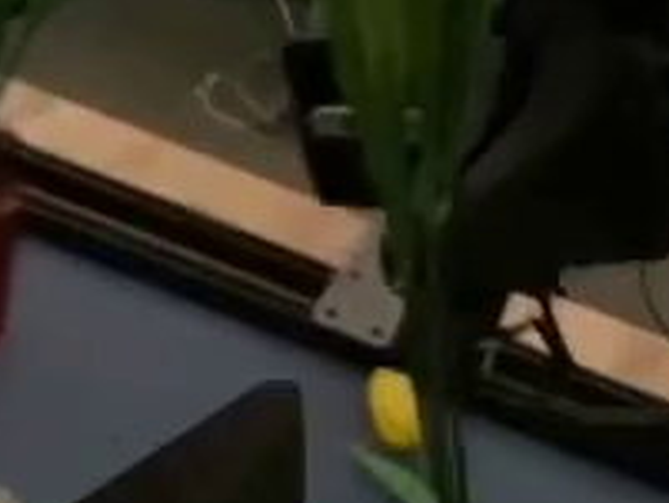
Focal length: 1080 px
Distance of the surface at (381, 474) from camera < 110 cm?
Answer: Yes
Which is farther out, the surface at (500, 488) or the surface at (490, 281)?
Answer: The surface at (500, 488)
The surface at (264, 108) or the surface at (560, 478), farther from camera?
Answer: The surface at (264, 108)
